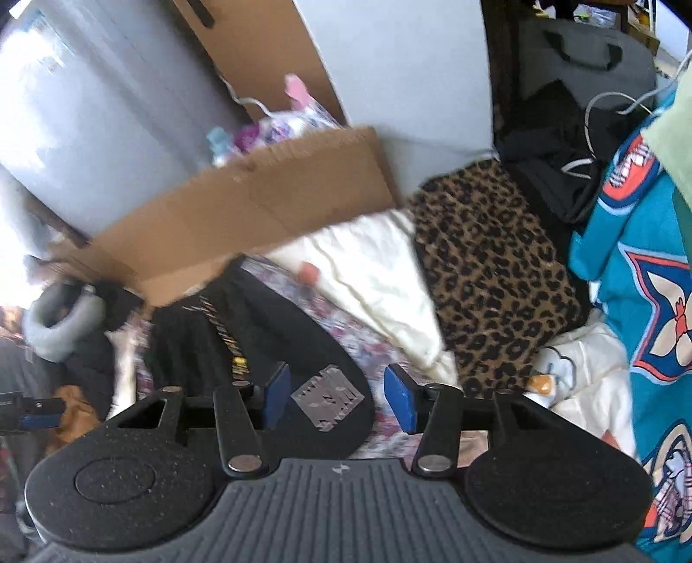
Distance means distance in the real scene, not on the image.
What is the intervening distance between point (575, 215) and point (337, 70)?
415mm

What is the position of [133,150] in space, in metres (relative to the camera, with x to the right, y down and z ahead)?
(-0.405, -0.276, 0.479)

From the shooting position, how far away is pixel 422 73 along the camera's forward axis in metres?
0.364

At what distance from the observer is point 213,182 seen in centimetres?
51.2

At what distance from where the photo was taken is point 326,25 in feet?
0.977

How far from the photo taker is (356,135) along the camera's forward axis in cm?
43.2

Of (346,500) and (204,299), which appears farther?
(204,299)

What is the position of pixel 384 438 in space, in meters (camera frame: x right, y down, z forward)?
(0.057, 0.199, 0.409)

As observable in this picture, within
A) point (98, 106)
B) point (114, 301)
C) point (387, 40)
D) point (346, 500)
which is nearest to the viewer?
point (346, 500)

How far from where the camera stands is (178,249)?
68.9cm

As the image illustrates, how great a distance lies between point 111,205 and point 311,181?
0.482 m

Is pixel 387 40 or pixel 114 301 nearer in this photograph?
pixel 387 40

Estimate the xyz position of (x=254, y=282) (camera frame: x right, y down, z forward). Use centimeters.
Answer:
(-16.7, -2.2, 58.6)

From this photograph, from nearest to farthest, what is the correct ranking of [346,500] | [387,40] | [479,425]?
[346,500] < [479,425] < [387,40]

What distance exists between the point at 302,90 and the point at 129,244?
54.3cm

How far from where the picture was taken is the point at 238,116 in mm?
676

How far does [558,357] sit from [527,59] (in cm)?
57.5

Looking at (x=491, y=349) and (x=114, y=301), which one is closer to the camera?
(x=491, y=349)

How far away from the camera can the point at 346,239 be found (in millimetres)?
581

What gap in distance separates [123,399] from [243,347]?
357 millimetres

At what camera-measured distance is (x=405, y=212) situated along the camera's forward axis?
580 millimetres

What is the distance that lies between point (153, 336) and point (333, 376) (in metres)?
0.423

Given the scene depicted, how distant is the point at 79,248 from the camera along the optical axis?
62.9 centimetres
